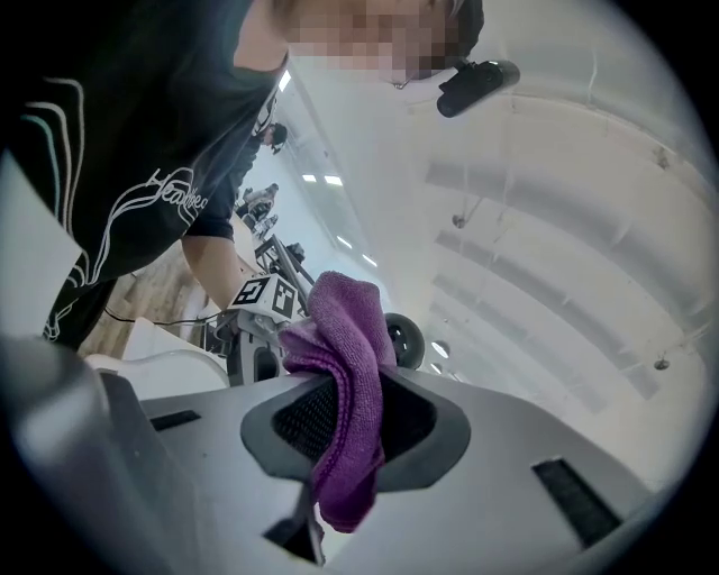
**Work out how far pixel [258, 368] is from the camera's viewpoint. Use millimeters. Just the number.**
197

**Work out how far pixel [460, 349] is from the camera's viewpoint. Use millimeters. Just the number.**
5377

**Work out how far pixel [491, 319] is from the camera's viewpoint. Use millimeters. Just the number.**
3604

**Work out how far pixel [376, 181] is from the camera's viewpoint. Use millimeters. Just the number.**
2451

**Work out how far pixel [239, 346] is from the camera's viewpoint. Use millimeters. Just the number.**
185

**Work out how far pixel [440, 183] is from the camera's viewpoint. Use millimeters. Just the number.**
2536

